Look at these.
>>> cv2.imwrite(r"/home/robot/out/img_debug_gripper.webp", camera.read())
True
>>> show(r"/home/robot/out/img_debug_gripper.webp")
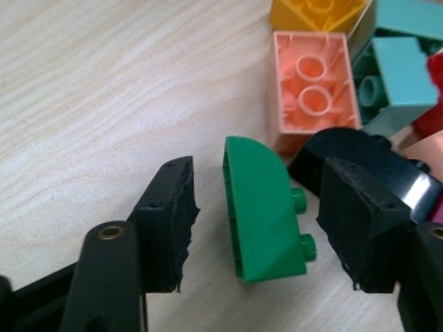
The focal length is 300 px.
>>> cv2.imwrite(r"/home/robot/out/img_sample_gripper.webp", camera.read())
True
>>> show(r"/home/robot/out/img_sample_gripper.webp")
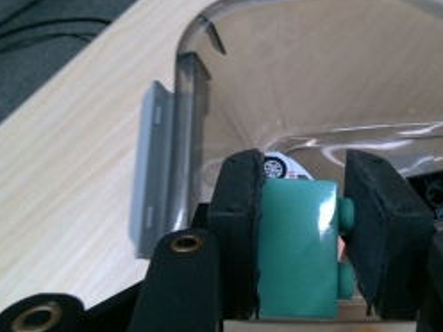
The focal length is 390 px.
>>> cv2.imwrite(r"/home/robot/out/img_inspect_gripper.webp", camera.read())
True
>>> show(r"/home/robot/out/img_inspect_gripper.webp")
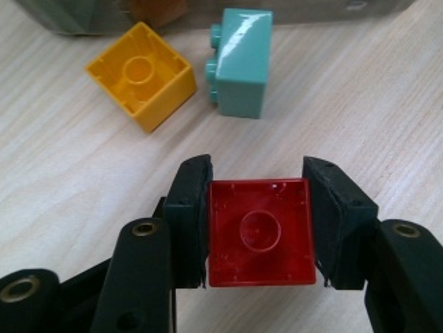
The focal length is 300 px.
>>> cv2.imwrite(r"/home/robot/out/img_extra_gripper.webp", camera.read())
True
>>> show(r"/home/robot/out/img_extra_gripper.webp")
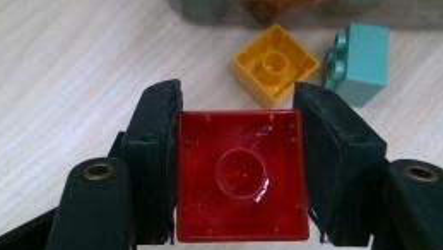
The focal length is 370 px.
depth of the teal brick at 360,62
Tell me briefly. I'd estimate 0.179 meters.
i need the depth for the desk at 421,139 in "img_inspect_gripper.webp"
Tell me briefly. 0.131 meters from the camera.
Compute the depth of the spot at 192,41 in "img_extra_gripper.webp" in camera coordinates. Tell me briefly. 0.217 meters.
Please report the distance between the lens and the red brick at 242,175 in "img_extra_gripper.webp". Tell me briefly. About 0.090 meters.
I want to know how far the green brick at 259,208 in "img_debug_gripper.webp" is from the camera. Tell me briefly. 0.101 meters or so.
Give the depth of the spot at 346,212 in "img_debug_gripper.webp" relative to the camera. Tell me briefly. Estimated at 0.078 meters.
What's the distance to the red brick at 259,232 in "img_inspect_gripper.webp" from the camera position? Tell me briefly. 0.088 meters or so.
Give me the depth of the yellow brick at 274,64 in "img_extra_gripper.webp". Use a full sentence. The camera is 0.196 meters from the yellow brick at 274,64 in "img_extra_gripper.webp".
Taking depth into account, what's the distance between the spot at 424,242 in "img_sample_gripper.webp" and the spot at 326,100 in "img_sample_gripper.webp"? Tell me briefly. About 0.221 meters apart.
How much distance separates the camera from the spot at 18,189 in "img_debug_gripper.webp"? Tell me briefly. Estimated at 0.129 meters.
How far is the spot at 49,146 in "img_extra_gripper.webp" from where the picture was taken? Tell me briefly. Looks like 0.199 meters.
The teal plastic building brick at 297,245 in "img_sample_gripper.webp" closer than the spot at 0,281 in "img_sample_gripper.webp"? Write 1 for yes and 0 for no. 1
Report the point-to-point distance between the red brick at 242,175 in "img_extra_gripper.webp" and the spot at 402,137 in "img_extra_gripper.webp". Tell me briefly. 0.143 meters or so.
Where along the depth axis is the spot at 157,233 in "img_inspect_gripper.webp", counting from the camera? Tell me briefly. 0.071 meters or so.
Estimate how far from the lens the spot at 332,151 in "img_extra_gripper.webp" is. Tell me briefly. 0.079 meters or so.
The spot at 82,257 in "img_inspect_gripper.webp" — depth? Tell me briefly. Close to 0.127 meters.
